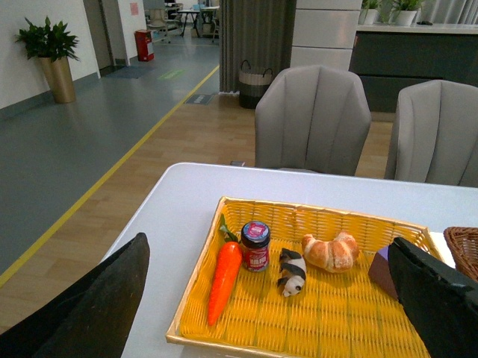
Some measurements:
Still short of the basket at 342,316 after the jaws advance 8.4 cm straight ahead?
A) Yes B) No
A
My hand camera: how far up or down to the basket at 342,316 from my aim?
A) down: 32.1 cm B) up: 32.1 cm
A
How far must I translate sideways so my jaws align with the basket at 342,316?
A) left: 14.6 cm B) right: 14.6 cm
B
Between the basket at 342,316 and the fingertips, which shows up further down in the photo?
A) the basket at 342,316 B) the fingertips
A
